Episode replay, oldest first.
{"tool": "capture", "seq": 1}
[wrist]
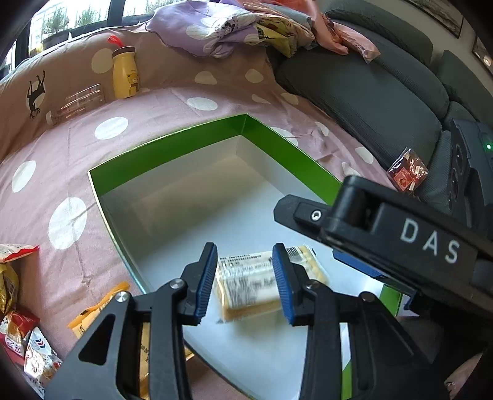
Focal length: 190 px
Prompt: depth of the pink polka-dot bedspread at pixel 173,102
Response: 33.9 cm

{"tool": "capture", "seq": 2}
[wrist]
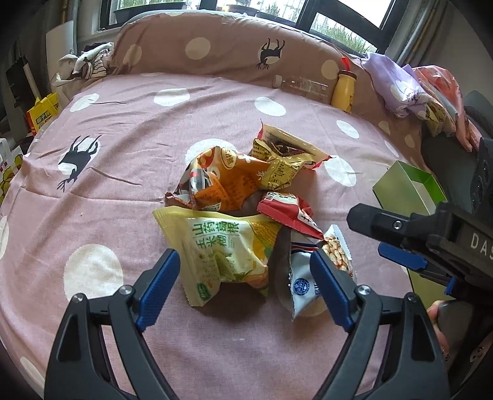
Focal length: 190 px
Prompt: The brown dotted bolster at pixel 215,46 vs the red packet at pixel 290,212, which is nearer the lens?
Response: the red packet

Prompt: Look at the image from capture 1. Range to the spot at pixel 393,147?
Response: 45.5 cm

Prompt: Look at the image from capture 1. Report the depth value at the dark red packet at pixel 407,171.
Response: 39.5 cm

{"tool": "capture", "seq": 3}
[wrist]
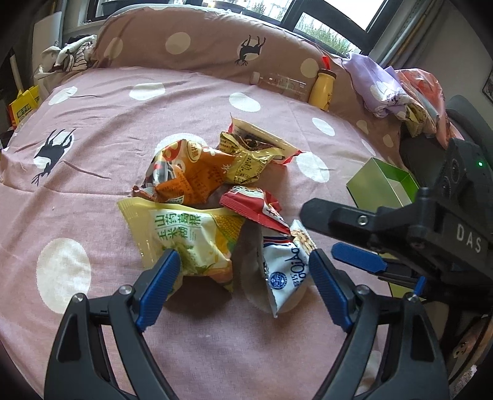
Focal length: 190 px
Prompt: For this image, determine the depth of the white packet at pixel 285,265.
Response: 13.0 cm

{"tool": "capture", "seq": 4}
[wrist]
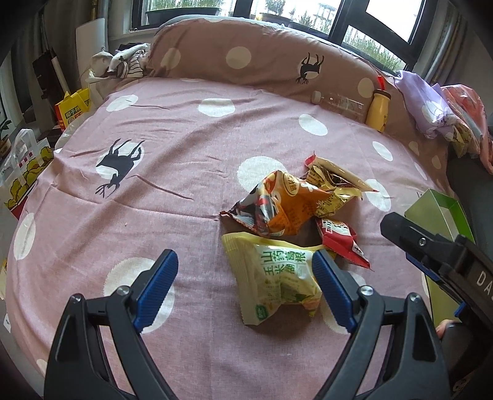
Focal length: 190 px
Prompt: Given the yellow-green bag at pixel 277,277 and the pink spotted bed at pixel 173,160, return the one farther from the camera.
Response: the pink spotted bed

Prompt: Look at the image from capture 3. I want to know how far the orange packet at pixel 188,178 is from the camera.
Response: 15.6 cm

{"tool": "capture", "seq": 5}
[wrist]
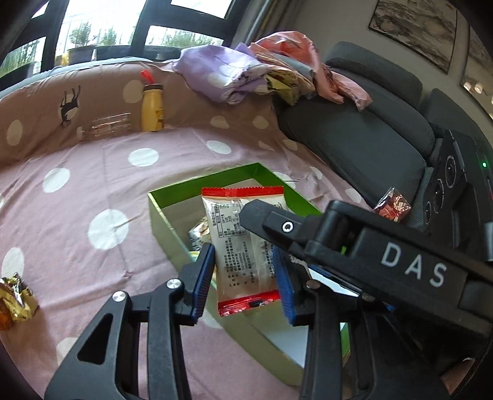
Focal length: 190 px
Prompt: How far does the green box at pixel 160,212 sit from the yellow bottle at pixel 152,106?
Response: 39.6 cm

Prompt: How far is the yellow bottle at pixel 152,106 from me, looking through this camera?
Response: 42.0 cm

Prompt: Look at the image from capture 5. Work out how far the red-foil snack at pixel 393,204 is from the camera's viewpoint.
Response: 49.0 cm

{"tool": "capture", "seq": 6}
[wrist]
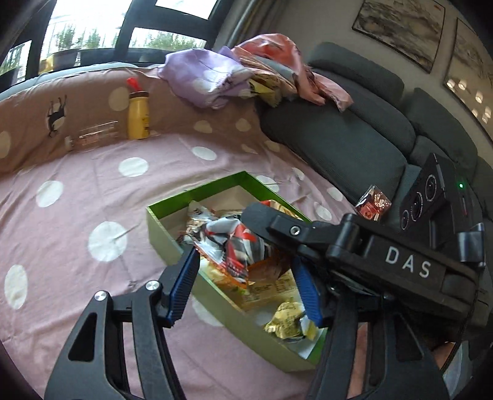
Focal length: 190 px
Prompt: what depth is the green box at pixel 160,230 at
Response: 20.3 cm

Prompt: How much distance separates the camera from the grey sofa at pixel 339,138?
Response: 68.1 cm

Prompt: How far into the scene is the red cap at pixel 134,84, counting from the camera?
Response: 37.7 cm

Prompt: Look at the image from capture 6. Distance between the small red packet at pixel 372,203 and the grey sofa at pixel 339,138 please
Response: 29.9 cm

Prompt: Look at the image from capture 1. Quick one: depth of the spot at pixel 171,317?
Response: 5.4 cm

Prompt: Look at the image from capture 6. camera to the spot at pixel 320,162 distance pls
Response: 70.8 cm

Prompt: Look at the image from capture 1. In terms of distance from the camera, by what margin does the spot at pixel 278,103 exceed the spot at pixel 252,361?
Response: 36.6 cm

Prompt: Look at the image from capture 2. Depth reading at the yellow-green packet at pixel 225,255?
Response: 12.1 cm

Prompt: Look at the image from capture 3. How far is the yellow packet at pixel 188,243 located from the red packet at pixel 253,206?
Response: 5.7 cm

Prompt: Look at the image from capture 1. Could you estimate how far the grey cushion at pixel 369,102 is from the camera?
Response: 47.0 cm

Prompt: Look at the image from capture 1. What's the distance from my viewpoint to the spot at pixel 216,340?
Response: 13.0 cm

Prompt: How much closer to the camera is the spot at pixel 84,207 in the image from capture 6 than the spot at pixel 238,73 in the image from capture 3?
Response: 21.1 cm

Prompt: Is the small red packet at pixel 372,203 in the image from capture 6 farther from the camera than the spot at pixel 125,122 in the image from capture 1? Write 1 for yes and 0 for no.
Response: 1

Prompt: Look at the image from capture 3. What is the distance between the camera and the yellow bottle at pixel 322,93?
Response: 48.0 cm

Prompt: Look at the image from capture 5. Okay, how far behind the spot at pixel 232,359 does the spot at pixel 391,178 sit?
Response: 40.8 cm

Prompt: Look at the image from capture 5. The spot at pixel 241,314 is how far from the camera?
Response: 13.0 cm

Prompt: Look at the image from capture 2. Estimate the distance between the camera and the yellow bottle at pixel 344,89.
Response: 45.1 cm

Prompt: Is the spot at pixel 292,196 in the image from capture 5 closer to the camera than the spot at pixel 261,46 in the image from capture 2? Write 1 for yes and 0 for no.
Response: 1

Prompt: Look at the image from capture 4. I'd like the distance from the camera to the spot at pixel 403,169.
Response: 34.4 cm

